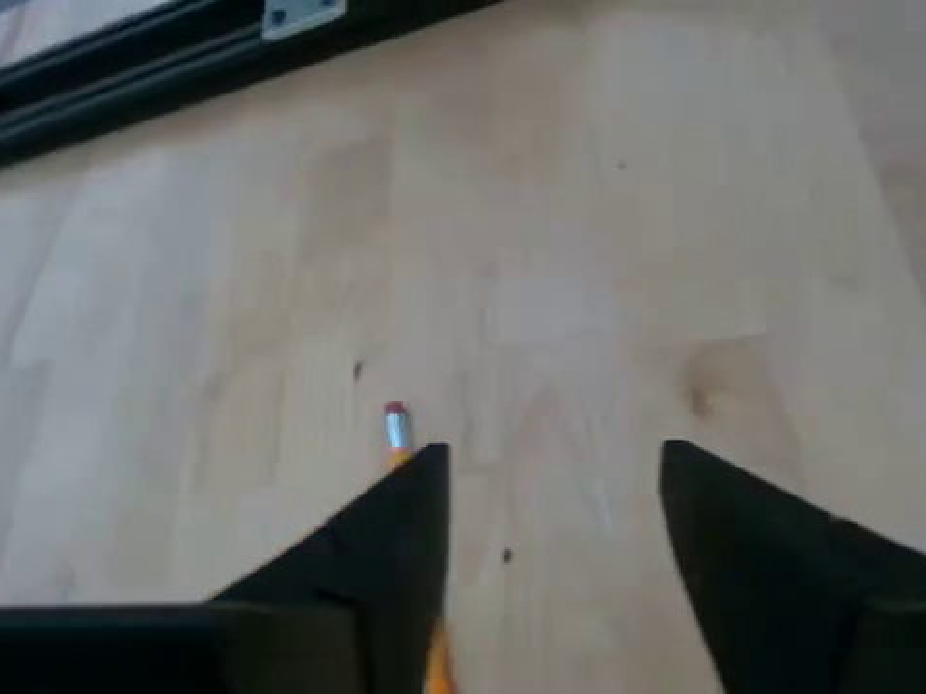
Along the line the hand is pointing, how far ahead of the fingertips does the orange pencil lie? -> Around 107 mm.
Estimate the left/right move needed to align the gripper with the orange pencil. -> 45 mm to the left.
